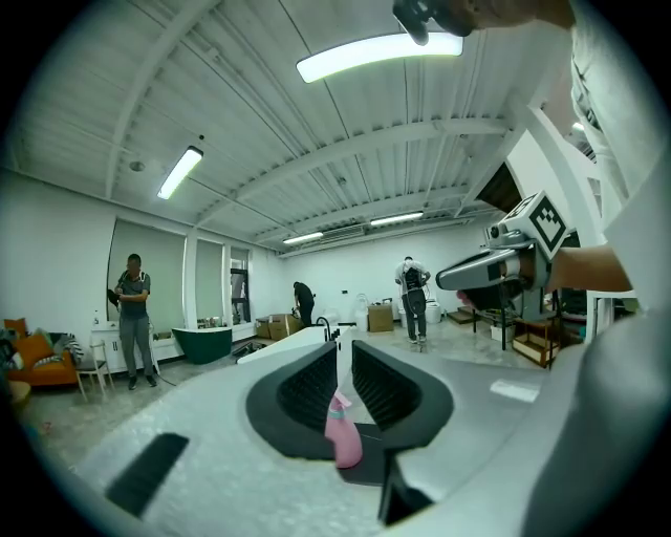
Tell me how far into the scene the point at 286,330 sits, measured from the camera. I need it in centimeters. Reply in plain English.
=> The point at 286,330 is at a depth of 363.4 cm.
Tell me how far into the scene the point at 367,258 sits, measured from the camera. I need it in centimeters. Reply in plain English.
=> The point at 367,258 is at a depth of 476.1 cm.
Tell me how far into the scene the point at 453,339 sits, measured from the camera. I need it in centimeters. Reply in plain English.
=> The point at 453,339 is at a depth of 237.8 cm.
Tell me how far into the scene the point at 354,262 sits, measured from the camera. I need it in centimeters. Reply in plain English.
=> The point at 354,262 is at a depth of 485.7 cm.
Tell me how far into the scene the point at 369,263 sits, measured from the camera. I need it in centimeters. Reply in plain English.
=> The point at 369,263 is at a depth of 473.0 cm.
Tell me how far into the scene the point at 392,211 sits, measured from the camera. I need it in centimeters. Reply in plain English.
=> The point at 392,211 is at a depth of 381.6 cm.
